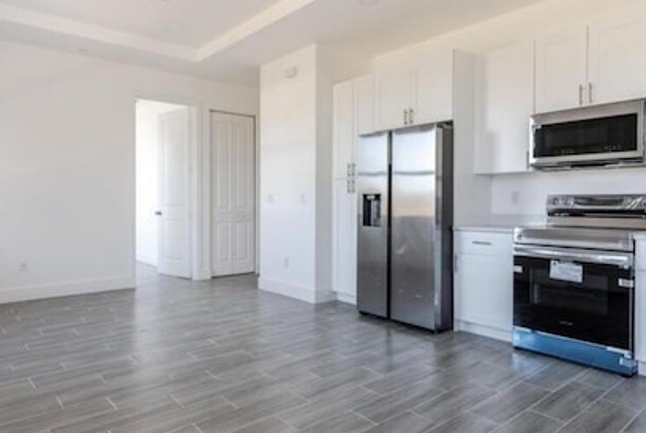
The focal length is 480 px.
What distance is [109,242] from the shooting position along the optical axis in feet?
18.8

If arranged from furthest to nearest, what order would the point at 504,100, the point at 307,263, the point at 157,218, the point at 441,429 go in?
the point at 157,218
the point at 307,263
the point at 504,100
the point at 441,429

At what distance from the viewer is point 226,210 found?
271 inches

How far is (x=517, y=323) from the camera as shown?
351 cm

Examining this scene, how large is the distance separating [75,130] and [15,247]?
1.42 metres

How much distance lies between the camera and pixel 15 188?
5.04 m

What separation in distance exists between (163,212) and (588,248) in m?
5.77

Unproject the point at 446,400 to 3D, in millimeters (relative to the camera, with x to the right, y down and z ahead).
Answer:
(672, 1001, 2633)

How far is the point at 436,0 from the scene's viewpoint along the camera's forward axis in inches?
153

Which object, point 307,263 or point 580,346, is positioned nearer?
point 580,346

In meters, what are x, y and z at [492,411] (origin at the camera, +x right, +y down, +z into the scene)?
(0.87, 1.01, 2.50)

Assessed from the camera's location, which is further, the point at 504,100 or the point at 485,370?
the point at 504,100

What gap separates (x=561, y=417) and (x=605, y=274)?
109 cm

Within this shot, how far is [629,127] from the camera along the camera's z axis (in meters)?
3.19

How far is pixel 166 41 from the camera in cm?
535

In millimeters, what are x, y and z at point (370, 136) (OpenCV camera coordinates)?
(446, -753, 4504)

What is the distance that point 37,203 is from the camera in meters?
5.19

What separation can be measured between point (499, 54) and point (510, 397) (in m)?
2.70

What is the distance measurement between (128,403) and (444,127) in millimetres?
3028

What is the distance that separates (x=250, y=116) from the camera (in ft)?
23.2

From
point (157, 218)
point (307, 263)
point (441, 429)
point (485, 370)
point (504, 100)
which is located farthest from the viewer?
point (157, 218)

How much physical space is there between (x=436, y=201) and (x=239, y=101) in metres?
3.94
